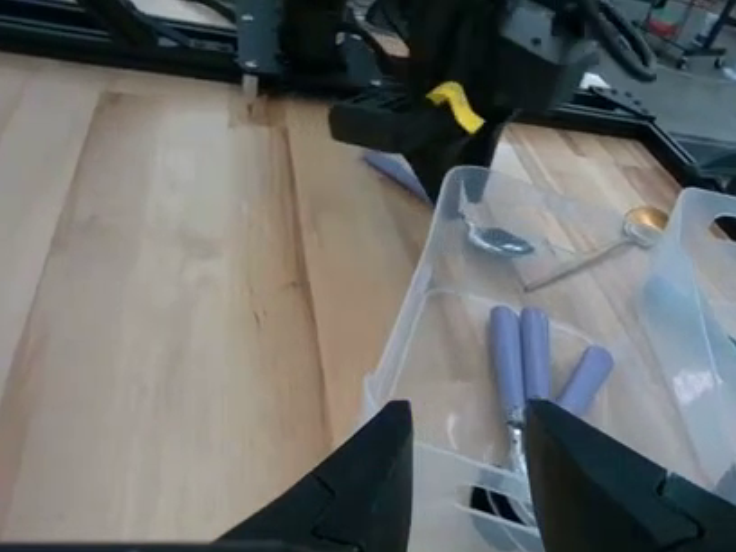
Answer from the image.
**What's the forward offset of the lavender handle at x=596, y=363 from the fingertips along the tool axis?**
21.7 centimetres.

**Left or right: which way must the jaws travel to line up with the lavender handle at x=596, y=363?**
Right.

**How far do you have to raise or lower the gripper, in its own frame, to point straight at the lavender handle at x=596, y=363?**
8.9 centimetres down.

